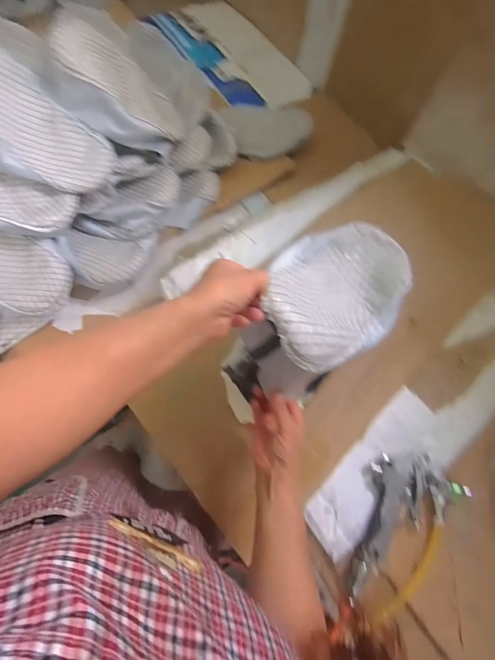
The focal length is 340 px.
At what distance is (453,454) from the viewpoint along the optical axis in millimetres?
570

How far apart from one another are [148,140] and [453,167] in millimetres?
818

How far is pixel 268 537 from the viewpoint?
41.8 centimetres

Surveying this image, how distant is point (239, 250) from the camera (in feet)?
2.46

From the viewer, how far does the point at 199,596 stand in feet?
0.81

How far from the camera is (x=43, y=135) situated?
2.190 ft

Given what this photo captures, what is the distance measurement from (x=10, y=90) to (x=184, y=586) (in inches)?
34.08

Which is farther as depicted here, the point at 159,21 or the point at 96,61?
the point at 159,21

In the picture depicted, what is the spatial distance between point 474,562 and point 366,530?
0.524 feet

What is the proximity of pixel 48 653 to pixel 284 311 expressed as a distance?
0.31 metres

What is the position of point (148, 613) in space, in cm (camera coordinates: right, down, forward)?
(-5.6, 16.2, 19.8)

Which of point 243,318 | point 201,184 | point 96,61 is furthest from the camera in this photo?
point 201,184

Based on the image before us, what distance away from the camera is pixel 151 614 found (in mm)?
199

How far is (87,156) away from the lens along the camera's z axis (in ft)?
2.32

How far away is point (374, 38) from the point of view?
2.806ft

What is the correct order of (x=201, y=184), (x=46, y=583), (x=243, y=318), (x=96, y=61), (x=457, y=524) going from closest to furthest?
(x=46, y=583) < (x=243, y=318) < (x=457, y=524) < (x=96, y=61) < (x=201, y=184)

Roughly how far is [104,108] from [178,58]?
1.799 ft

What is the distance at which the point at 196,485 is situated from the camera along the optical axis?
22.35 inches

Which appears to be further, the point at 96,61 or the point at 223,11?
the point at 223,11

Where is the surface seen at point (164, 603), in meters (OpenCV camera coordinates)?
(-0.050, 0.162, 0.206)

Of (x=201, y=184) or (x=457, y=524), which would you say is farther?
(x=201, y=184)

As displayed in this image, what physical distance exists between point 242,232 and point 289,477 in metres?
0.54

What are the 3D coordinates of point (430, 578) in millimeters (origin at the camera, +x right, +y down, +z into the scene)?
(261, 354, 496)
